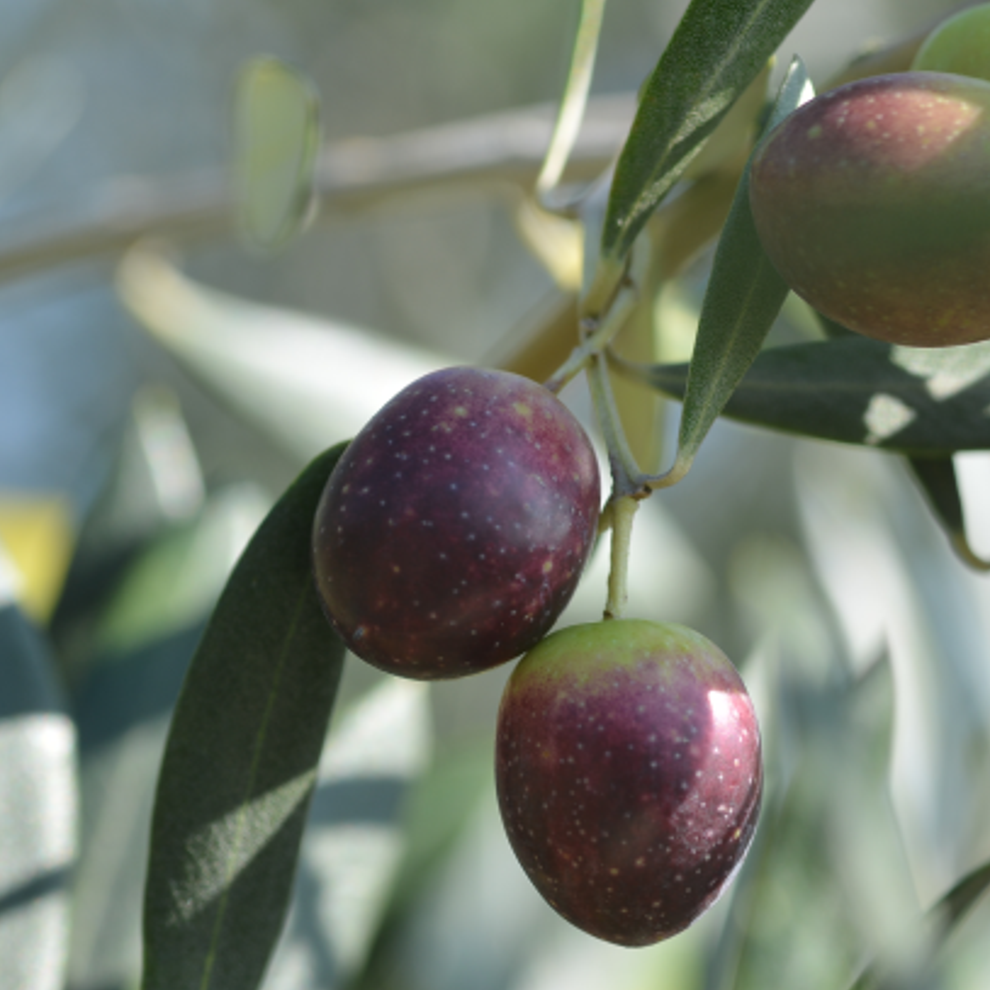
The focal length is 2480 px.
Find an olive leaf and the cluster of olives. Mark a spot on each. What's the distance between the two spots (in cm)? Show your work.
Olive leaf: at (227, 828), depth ≈ 15.7 cm
Cluster of olives: at (580, 694), depth ≈ 14.1 cm
Gap in the image plane ≈ 2.5 cm
Depth gap = 15.7 - 14.1 = 1.6 cm
Straight-line distance = √(gap in the image plane² + depth gap²) = √(2.5² + 1.6²) = 3.0 cm
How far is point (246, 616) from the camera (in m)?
0.152
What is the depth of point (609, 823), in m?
0.142
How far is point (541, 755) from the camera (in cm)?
14.2
